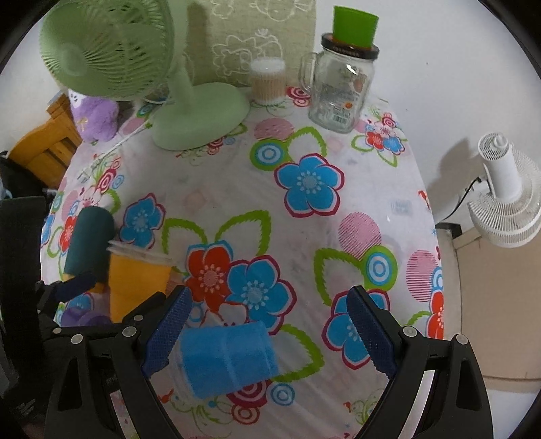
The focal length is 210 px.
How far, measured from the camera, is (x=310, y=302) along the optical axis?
196 millimetres

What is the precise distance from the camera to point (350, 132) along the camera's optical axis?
0.277 m

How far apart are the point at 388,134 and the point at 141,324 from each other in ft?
1.260

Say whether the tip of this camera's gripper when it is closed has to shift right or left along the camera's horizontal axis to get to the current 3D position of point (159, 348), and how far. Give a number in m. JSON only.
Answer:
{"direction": "left", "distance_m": 0.048}

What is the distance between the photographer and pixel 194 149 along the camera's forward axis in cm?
27.6

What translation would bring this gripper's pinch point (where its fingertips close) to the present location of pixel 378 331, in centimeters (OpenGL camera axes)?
(4.6, -0.7, 5.6)

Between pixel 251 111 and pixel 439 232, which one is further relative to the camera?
pixel 439 232

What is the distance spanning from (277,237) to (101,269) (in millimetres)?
222

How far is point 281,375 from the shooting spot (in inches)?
6.72

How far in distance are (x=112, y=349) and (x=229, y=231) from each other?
0.594ft

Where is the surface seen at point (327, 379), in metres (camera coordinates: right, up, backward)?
(0.059, -0.151, -0.165)

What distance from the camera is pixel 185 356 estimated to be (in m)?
0.122

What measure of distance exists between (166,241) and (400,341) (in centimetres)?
24.1

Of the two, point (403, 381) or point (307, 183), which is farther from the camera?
point (307, 183)

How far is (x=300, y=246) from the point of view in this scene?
0.218 m

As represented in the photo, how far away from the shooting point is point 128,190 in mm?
259

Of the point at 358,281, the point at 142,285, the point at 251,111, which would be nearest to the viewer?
the point at 142,285

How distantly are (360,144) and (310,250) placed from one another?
0.183m

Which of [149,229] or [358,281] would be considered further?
[149,229]

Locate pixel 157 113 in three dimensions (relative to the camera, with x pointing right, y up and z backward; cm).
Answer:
(-19.8, 20.9, -28.9)

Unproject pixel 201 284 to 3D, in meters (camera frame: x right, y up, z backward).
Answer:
(-0.071, -0.057, -0.208)

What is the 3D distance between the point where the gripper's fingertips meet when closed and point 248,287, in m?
0.081

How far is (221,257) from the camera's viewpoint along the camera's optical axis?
0.712 ft

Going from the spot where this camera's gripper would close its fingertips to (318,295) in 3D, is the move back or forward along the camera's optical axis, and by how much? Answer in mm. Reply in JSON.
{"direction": "forward", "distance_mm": 69}

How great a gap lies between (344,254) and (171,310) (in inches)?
7.04

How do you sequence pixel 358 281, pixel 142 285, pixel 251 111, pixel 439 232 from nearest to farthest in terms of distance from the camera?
pixel 142 285 < pixel 358 281 < pixel 251 111 < pixel 439 232

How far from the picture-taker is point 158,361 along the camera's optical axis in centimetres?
6.7
